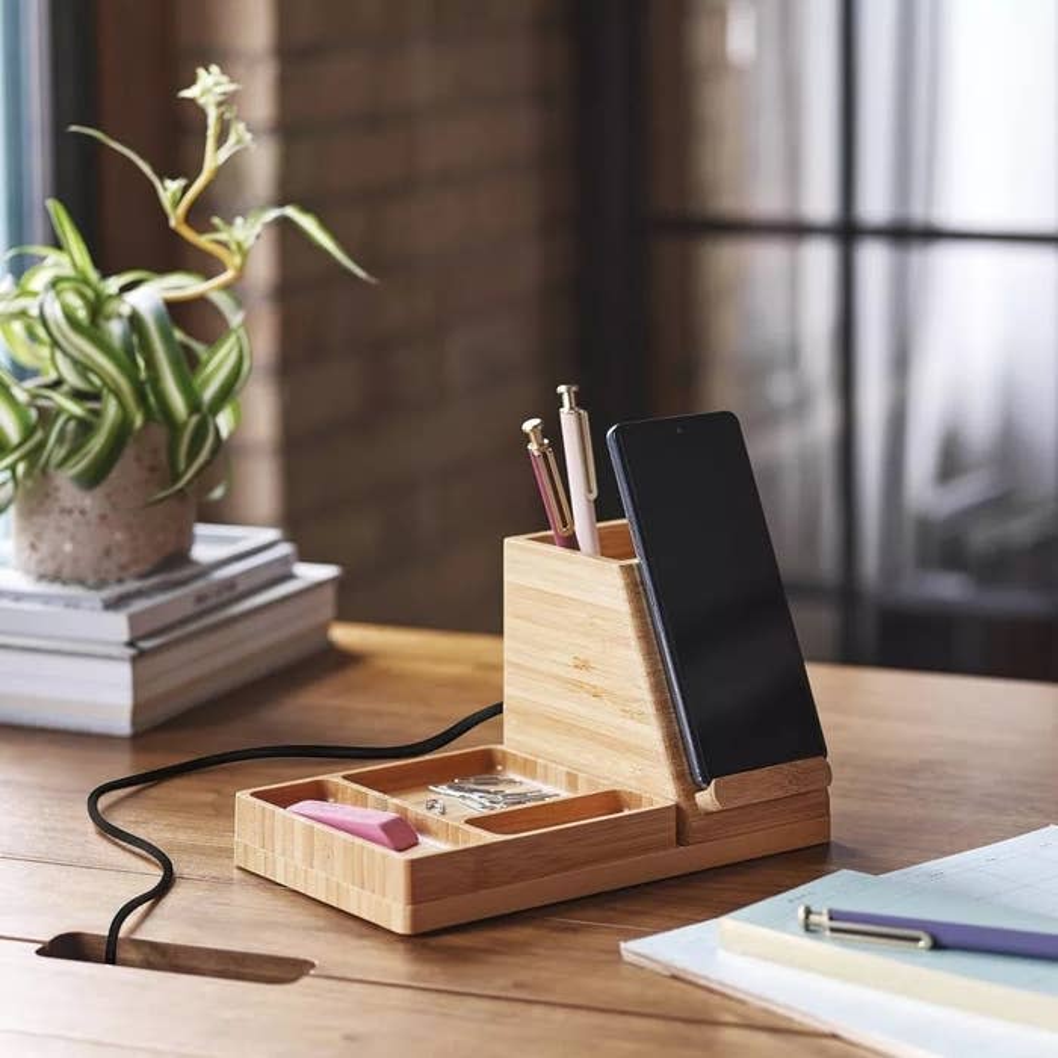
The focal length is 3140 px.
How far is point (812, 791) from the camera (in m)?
1.352
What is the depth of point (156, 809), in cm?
142.6
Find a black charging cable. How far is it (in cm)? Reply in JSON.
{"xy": [236, 759], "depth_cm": 148.4}
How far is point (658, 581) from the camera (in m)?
1.323
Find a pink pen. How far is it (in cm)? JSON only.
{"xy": [549, 482], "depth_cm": 136.8}
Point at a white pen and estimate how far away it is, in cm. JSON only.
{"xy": [579, 469], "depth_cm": 135.8}
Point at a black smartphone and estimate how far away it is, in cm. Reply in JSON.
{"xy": [715, 593], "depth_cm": 134.0}
